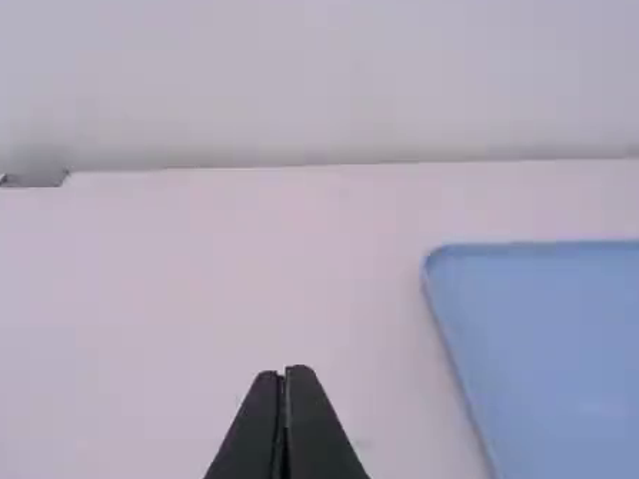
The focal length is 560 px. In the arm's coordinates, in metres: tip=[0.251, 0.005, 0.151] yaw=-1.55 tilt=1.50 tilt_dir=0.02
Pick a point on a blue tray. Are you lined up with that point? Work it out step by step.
Blue tray: at (596, 373)
Going straight down, the gripper lands: below the picture
Gap right in the picture: about 0.188 m
Gap up in the picture: about 0.175 m
Picture right, in the arm's axes = (cos(yaw), sin(yaw)) = (cos(-1.55), sin(-1.55)) = (0.021, -1.000)
Picture up, in the arm's axes = (-sin(yaw), cos(yaw)) = (1.000, 0.021)
Move = gap right * picture right + gap up * picture up = 0.188 * (0.021, -1.000) + 0.175 * (1.000, 0.021) = (0.179, -0.184) m
Target = tip + move = (0.251, 0.005) + (0.179, -0.184) = (0.430, -0.179) m
Distance to move = sqrt(0.179^2 + (-0.184)^2) = 0.257 m
Lined up (within 0.02 m)? 0.257 >= 0.02, so no
